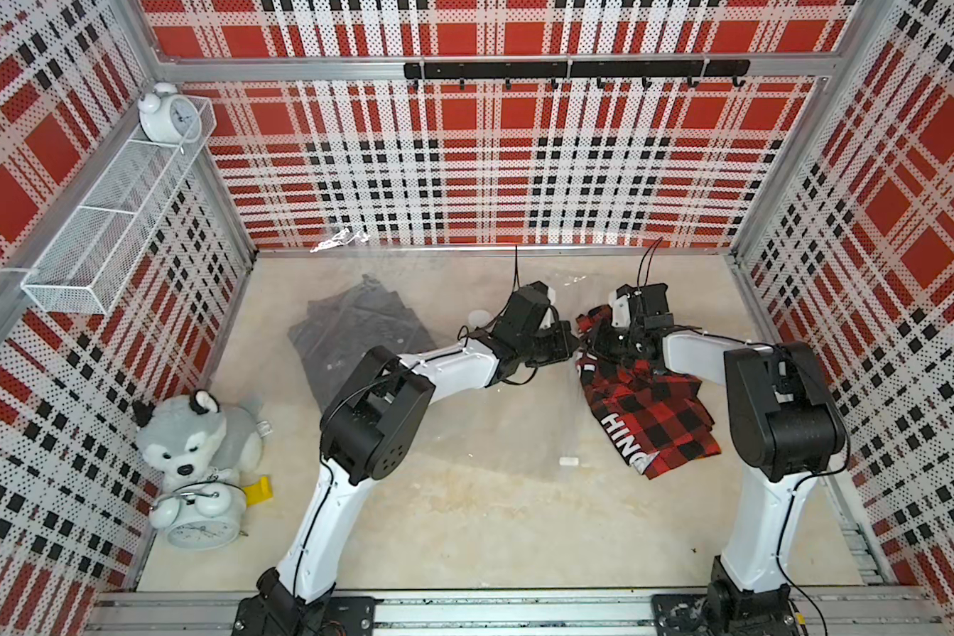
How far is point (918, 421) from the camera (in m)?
0.79
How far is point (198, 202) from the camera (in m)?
1.08
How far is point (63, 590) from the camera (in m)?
0.71
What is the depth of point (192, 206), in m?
1.06
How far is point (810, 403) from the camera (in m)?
0.55
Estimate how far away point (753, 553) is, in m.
0.61
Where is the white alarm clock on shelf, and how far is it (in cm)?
(165, 116), 81.0 cm
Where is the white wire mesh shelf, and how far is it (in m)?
(84, 268), 0.694 m
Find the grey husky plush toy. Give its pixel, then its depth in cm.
(192, 438), 73.9 cm
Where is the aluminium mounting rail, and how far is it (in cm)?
(884, 623), 76.0 cm
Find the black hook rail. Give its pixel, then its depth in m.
(645, 70), 0.893 m
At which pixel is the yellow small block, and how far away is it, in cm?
(261, 492), 85.0 cm
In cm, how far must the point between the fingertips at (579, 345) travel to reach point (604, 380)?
8.2
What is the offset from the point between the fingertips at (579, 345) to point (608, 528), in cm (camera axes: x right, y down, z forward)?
2.0, 28.5, -13.7
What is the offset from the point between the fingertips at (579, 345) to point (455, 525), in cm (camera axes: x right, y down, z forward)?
-22.8, 28.2, -13.5
